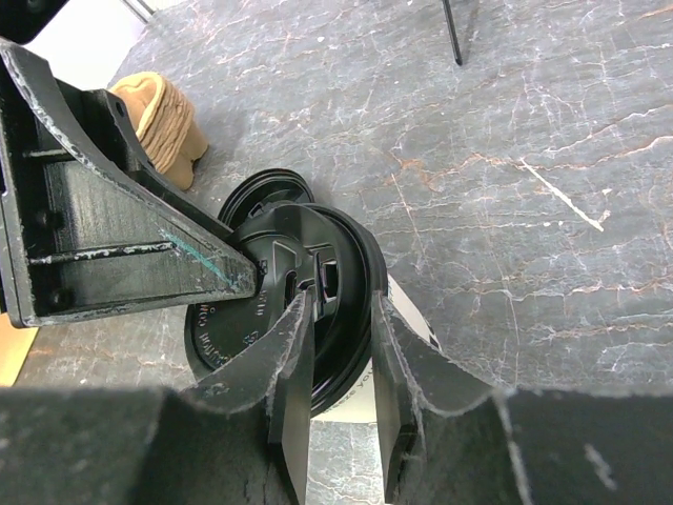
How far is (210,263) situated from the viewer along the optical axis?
0.178 m

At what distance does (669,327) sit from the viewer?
0.198 metres

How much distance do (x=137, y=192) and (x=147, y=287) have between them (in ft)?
0.121

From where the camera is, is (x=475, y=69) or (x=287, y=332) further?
(x=475, y=69)

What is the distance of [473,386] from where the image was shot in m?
0.077

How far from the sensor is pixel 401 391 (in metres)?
0.075

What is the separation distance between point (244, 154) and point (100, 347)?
0.227 metres

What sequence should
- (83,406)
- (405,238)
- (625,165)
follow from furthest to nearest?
(405,238)
(625,165)
(83,406)

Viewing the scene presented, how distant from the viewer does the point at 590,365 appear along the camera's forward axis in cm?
20.9

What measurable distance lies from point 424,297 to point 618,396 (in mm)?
240

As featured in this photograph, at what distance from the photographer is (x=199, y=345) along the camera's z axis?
183mm

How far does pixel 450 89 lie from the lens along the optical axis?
0.334 m

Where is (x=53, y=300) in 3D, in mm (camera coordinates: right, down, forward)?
(-106, 18, 172)

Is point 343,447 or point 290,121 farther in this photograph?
point 290,121

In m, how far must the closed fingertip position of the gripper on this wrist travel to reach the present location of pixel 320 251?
0.025

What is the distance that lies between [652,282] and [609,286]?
0.060 feet

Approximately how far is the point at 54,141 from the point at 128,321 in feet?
0.946

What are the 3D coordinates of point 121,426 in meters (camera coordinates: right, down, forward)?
(-0.015, 0.013, 0.033)

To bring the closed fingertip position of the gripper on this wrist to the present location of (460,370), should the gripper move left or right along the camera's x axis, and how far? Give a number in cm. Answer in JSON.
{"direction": "right", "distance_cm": 2.1}

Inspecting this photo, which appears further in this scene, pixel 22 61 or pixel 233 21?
pixel 233 21

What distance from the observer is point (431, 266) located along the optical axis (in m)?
0.278

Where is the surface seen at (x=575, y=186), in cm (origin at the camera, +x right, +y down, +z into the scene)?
(13.4, -3.7, 25.1)

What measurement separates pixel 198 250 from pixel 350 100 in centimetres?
25.9

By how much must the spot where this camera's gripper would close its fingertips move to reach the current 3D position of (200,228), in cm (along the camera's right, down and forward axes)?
(-5.6, -2.7, 3.0)

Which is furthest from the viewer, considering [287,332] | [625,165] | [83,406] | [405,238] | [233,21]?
[233,21]

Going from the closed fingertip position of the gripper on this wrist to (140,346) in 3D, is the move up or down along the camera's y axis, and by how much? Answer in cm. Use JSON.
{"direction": "down", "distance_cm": 6.4}

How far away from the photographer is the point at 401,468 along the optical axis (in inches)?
2.50
